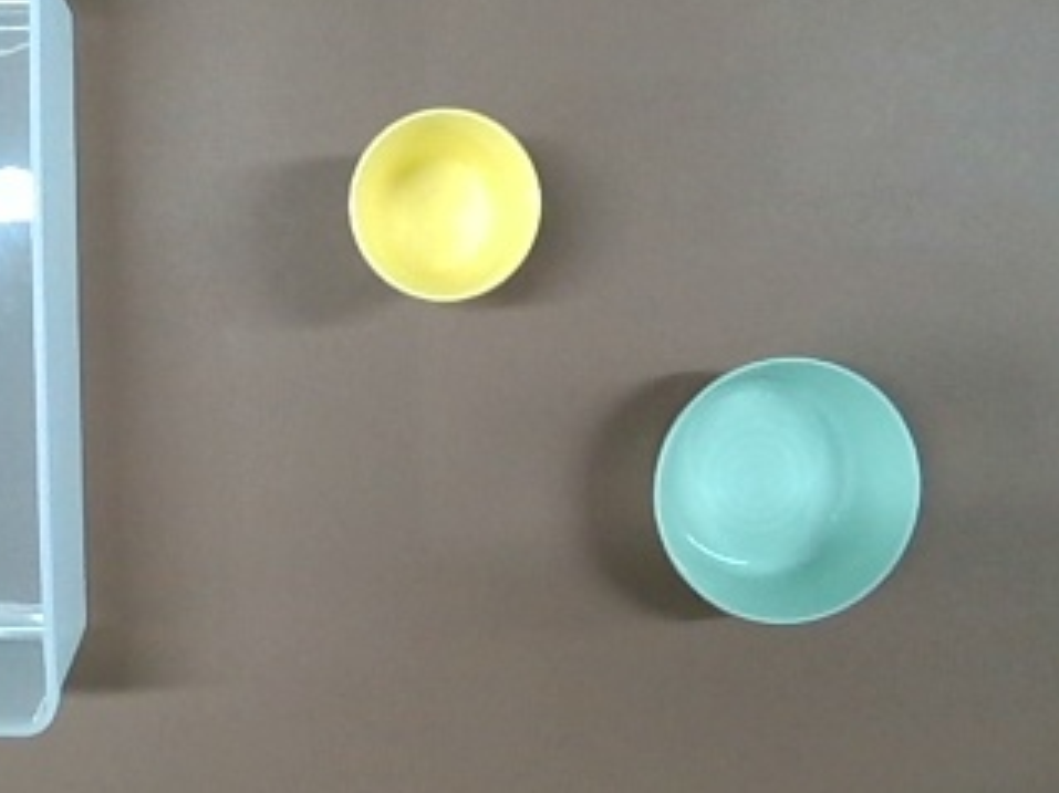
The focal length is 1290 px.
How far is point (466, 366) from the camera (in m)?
0.607
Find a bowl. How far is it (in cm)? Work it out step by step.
Location: (788, 466)
Edge pixels: (655, 491), (917, 491)
Span in the image = 917 - 655 = 262 px
True span ≈ 11.7 cm
Distance from the camera = focal length · true span / span in the image = 1290 · 11.7 / 262 = 57.6 cm
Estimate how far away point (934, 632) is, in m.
0.625
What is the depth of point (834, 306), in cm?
60.8
